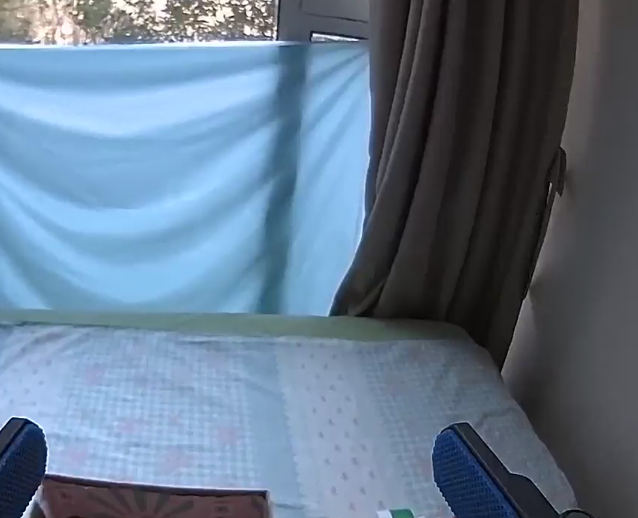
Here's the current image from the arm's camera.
From the camera's point of view, is the point at (240, 16) more than 50cm away?
Answer:
yes
Quick one: the point at (616, 243) or the point at (437, 314), which is farther out from the camera?
Answer:
the point at (437, 314)
Length of the straight line joining the point at (31, 416) and the point at (616, 243)? [centimetres]
Answer:
116.6cm
Find the distance between the point at (34, 508) and the camera. [centimetres]
Answer:
42.2cm
Distance of the point at (279, 104) from the lens? [centimetres]
Answer:
103.3cm
